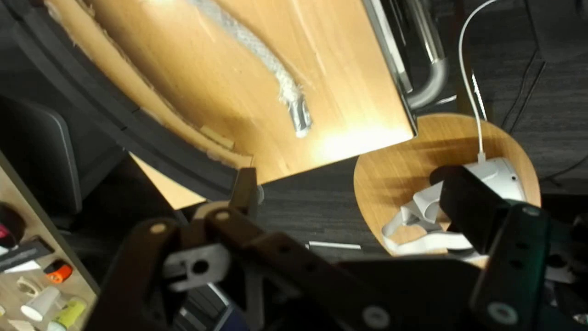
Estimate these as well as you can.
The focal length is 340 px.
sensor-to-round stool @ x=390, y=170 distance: 23.7 in.
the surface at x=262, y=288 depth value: 3.8 in.
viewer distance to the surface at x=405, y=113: 17.1 in.
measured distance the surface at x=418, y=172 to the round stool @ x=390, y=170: 1.8 in.
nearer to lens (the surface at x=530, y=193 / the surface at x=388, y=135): The surface at x=388, y=135.
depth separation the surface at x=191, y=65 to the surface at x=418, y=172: 4.7 in.
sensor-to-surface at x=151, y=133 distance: 18.1 in.
